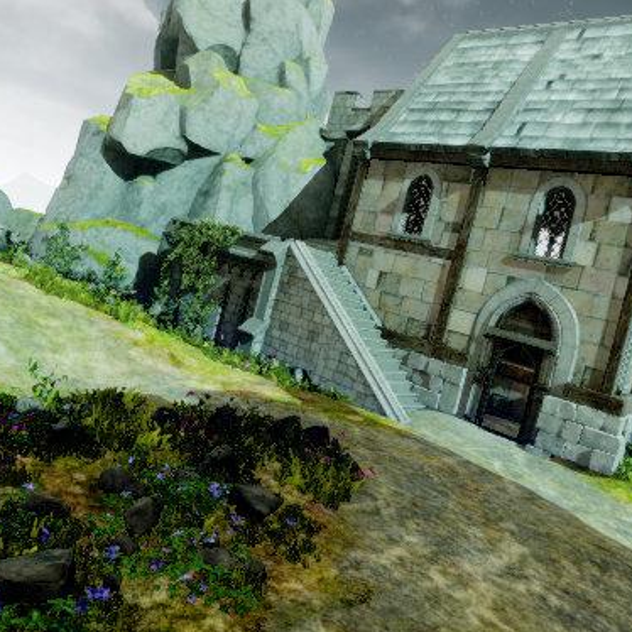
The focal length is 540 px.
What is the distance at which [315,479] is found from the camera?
7.40 meters

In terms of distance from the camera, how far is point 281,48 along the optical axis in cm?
2431

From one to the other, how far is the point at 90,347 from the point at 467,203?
35.6 ft

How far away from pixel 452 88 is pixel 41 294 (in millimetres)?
14567

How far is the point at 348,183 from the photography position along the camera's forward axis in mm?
23759

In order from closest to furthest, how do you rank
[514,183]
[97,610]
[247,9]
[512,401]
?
1. [97,610]
2. [514,183]
3. [512,401]
4. [247,9]

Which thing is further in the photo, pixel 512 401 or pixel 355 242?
pixel 355 242

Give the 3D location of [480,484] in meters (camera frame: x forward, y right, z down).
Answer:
(10.45, 2.96, 3.00)

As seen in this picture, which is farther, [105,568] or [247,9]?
[247,9]

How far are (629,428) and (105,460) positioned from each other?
1240cm

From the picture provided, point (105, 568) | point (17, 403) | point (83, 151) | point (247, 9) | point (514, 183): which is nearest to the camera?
point (105, 568)

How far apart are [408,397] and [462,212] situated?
556 cm

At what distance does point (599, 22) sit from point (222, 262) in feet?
48.4

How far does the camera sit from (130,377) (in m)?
11.1

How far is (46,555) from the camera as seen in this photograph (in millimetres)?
4413

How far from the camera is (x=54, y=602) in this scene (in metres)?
3.97

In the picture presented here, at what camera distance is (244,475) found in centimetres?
746

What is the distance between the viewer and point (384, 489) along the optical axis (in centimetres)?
874

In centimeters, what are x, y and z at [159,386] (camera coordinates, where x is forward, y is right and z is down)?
(1095, -320, 138)

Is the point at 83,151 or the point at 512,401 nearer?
the point at 512,401

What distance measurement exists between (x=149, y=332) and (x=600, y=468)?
36.6ft

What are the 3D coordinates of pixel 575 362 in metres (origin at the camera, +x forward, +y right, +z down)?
(13.91, 6.29, 1.05)

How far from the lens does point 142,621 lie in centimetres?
432
